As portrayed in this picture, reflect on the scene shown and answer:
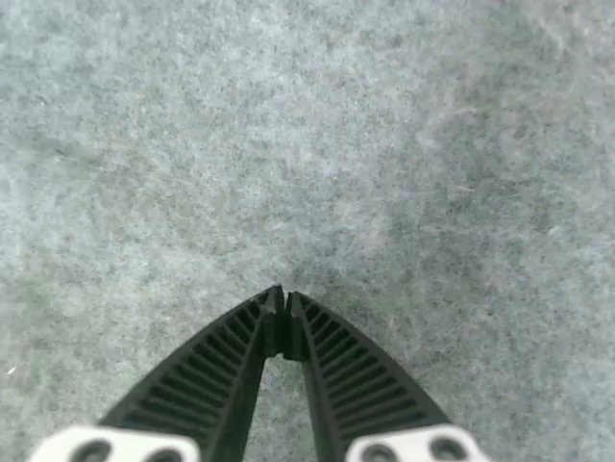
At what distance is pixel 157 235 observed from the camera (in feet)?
0.445

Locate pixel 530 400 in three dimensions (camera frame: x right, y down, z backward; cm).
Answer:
(6.9, 5.3, -13.3)

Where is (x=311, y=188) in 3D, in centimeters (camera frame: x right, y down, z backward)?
(0.3, -1.2, -13.8)

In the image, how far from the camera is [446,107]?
5.55 inches

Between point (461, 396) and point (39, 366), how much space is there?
0.127m

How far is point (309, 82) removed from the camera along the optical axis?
0.142 metres

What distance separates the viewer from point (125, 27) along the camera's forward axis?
0.470 ft

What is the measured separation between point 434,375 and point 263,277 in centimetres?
5.9

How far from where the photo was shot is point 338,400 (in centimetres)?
8.6

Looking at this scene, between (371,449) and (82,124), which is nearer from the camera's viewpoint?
(371,449)

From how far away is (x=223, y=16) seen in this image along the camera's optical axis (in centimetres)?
14.4

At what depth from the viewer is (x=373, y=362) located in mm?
98

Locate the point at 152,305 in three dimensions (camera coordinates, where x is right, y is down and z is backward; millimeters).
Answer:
(-46, 24, -134)

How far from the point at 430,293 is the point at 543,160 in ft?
0.183

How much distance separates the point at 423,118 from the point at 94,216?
0.108m

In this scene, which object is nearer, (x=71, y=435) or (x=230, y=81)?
(x=71, y=435)

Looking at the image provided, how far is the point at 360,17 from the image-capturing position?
0.144 m

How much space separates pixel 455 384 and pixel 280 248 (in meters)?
0.066

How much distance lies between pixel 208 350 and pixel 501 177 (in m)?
0.103

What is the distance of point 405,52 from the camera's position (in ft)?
0.470
